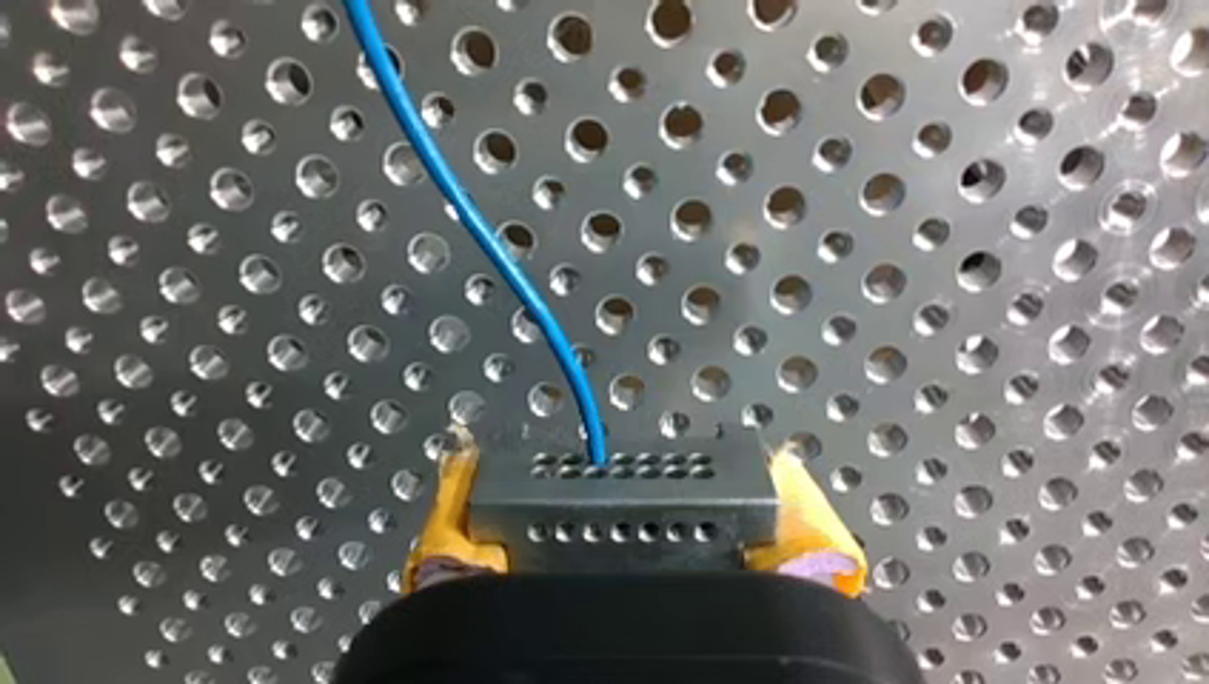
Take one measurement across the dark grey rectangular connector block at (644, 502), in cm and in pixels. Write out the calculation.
Actual size ≈ 4.3 cm
Endpoints: (471, 507), (773, 500)
Apparent size = √((773 − 471)² + (507 − 500)²) = 302 px
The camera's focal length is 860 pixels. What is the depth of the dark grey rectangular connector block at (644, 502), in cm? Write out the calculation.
Distance = focal length × actual size ÷ apparent size = 860 × 4.3 ÷ 302 = 12.2 cm
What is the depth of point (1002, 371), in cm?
19.9
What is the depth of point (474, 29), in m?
0.174
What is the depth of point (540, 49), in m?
0.175
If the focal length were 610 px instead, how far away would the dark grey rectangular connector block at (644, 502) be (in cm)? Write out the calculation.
Distance = focal length × actual size ÷ apparent size = 610 × 4.3 ÷ 302 = 8.7 cm
